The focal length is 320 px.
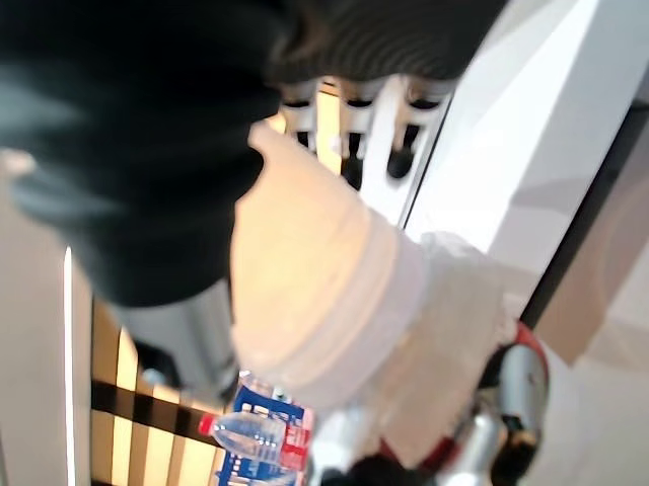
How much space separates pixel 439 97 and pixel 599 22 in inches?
6.11

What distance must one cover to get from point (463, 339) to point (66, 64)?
113mm

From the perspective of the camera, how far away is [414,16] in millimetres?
63

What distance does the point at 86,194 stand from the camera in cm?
5.0

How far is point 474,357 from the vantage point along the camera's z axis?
0.10 metres

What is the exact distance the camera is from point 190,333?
7.2 centimetres

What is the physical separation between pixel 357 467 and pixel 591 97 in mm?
237

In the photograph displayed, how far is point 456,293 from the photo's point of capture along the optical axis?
10.6 cm

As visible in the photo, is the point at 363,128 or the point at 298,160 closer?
the point at 298,160

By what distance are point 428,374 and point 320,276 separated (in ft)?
0.15

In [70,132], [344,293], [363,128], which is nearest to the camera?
[70,132]

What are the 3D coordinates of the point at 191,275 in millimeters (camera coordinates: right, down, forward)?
(-24, 3, 64)

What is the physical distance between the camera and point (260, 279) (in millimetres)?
100

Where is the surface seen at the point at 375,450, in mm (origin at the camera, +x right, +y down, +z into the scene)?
(21, 60, 101)

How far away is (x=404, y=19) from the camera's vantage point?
0.06 meters

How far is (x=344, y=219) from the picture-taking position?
4.03 inches

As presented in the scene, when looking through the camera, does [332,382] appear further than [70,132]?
Yes

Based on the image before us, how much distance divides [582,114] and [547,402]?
17.8 centimetres

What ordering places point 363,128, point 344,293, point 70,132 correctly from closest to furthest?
point 70,132 → point 344,293 → point 363,128

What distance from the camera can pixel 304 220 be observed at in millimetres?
100

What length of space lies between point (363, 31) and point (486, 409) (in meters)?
0.11

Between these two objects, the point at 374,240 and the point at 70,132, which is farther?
the point at 374,240

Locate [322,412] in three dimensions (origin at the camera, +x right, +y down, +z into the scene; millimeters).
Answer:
(5, 53, 111)
